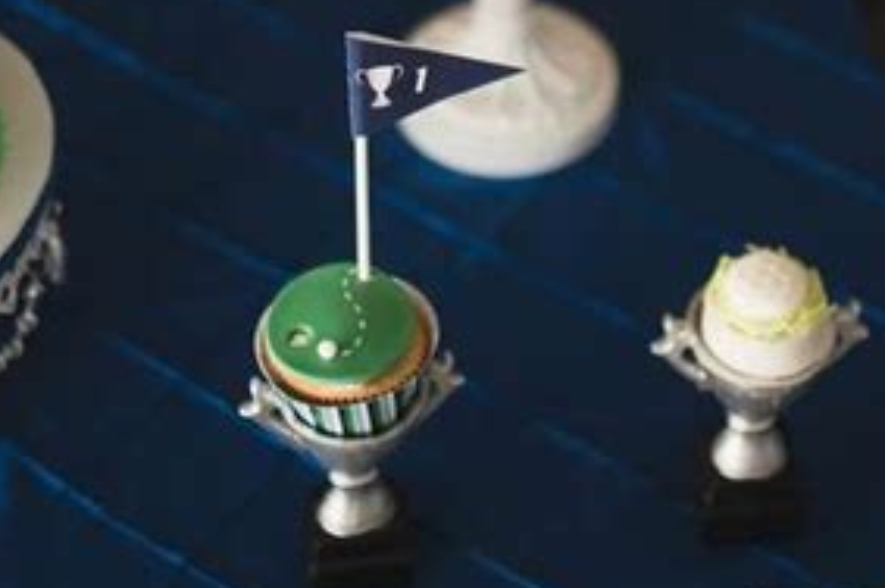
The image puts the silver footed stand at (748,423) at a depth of 1.30 m.
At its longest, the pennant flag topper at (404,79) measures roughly 0.07 m.
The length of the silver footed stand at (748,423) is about 0.10 m.
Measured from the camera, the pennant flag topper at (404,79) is 1.23 m away.
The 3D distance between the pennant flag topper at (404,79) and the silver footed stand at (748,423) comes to 0.21 m.
